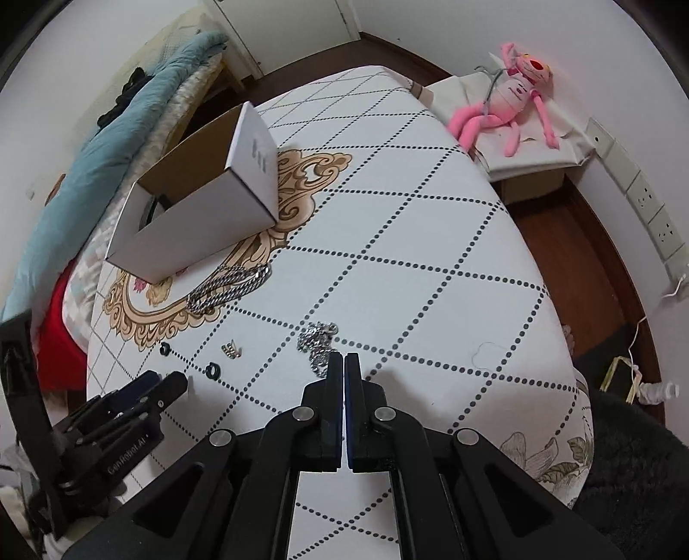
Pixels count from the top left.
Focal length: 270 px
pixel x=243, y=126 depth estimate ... 177 millimetres
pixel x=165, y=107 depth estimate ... 630 millimetres
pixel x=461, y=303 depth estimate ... 145 millimetres
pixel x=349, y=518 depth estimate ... 118 millimetres
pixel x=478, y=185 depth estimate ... 168 millimetres
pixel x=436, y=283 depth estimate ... 155 millimetres
